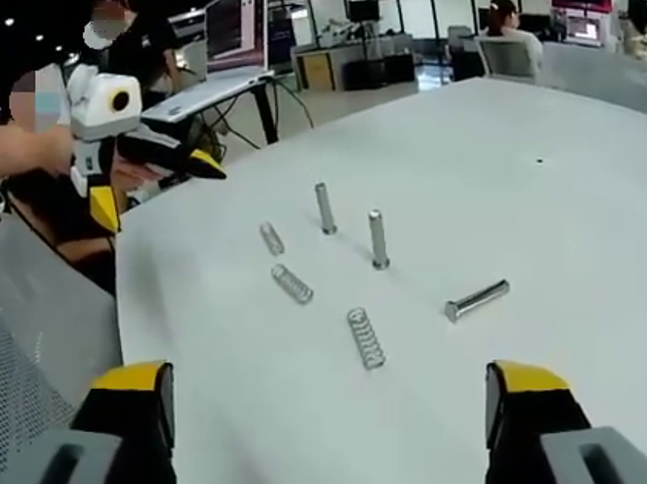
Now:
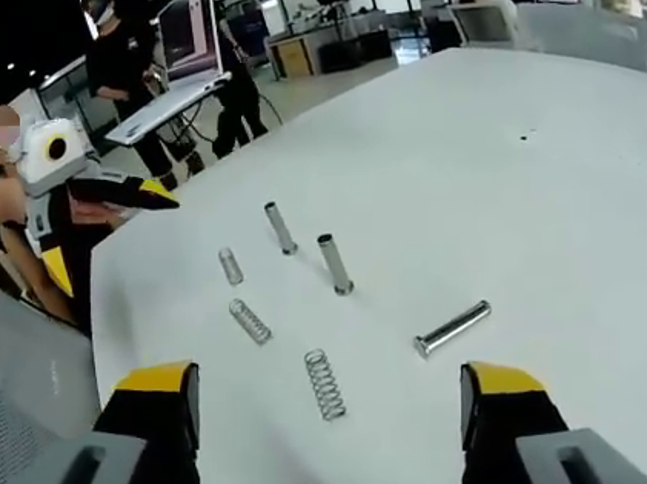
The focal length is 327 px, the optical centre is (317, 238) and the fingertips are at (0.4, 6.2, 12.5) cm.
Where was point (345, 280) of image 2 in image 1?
[383, 256]
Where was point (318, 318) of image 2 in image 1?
[357, 287]
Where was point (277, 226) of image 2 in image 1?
[322, 206]
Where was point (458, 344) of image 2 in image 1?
[482, 313]
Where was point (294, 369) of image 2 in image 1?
[335, 326]
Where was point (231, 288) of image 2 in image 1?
[272, 257]
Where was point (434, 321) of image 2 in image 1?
[461, 294]
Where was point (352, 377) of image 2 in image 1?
[389, 334]
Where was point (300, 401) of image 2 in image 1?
[341, 353]
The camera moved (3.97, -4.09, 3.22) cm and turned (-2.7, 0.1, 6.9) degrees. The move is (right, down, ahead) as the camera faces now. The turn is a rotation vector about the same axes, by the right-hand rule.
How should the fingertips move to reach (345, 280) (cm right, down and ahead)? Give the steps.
Match in image 1: (383, 256)
Lens distortion: small
With the camera's turn undone = (383, 256) rotated by (2.7, -0.1, -6.9) degrees = (383, 233)
Disparity in y = 233 − 280 = -47 px
Pixels from centre = 233 − 238 = -5 px
Depth = (focal length × move down − pixels from centre × move ahead) ÷ disparity = (327 × (-4.09) − (-5) × 3.22) ÷ (-47) = (-1337.43 − (-16.1)) ÷ (-47) = -1321.33 ÷ (-47) = 28.1 cm
Right of the camera = (x − centre x) × depth ÷ focal length = (345 − 317) × 28.1 ÷ 327 = 2.4 cm
Down from the camera = (y − centre y) × depth ÷ focal length = (280 − 238) × 28.1 ÷ 327 = 3.6 cm
From the fingertips = (right, down, depth) − fingertips = (2.4, 3.6, 28.1) − (0.4, 6.2, 12.5) = (2.0, -2.6, 15.6) cm
Would closing now pinch that exact spot? no
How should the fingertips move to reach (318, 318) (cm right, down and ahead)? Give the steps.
Match in image 1: (357, 287)
Lens distortion: small
With the camera's turn undone = (357, 287) rotated by (2.7, -0.1, -6.9) degrees = (361, 266)
Disparity in y = 266 − 318 = -52 px
Pixels from centre = 266 − 238 = 28 px
Depth = (focal length × move down − pixels from centre × move ahead) ÷ disparity = (327 × (-4.09) − 28 × 3.22) ÷ (-52) = (-1337.43 − 90.16) ÷ (-52) = -1427.59 ÷ (-52) = 27.5 cm
Right of the camera ≈ 0.2 cm
Down from the camera ≈ 6.9 cm
From the fingertips = (right, down, depth) − fingertips = (0.2, 6.9, 27.5) − (0.4, 6.2, 12.5) = (-0.2, 0.7, 15.0) cm
Would closing now pinch that exact spot? no
